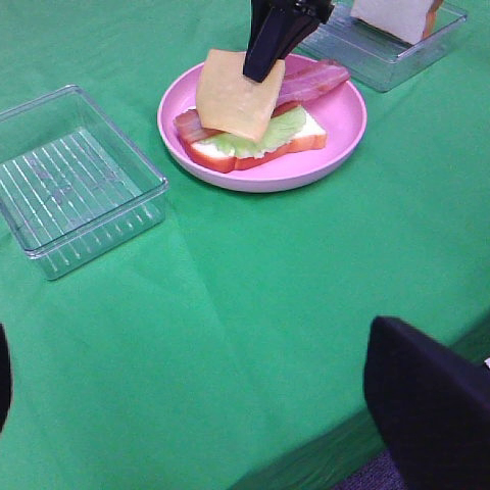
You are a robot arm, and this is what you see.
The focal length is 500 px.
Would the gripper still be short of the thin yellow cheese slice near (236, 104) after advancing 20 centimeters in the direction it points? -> yes
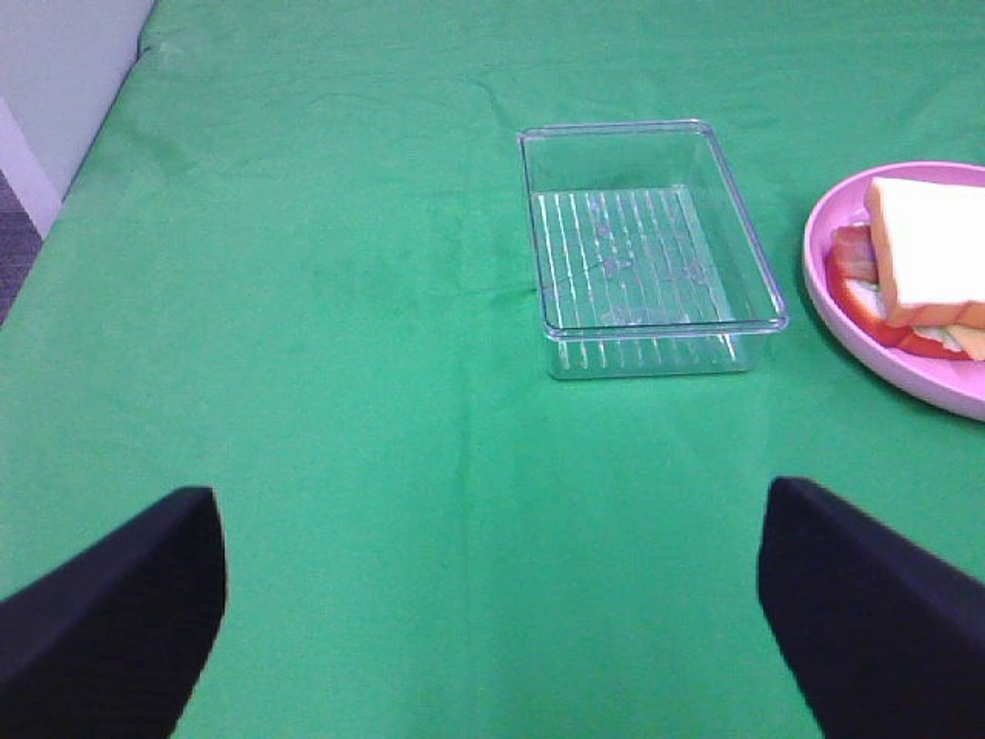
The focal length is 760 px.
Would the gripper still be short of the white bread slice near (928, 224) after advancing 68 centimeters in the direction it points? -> no
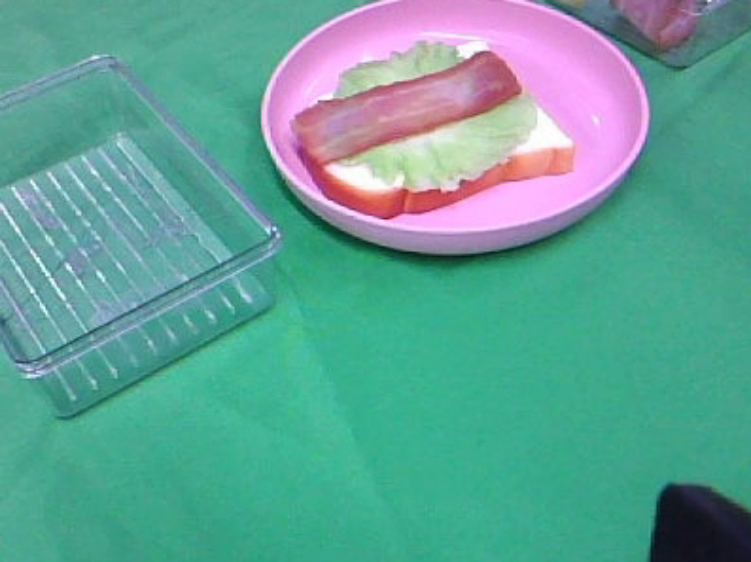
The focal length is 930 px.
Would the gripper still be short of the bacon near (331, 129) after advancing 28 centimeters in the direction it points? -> yes
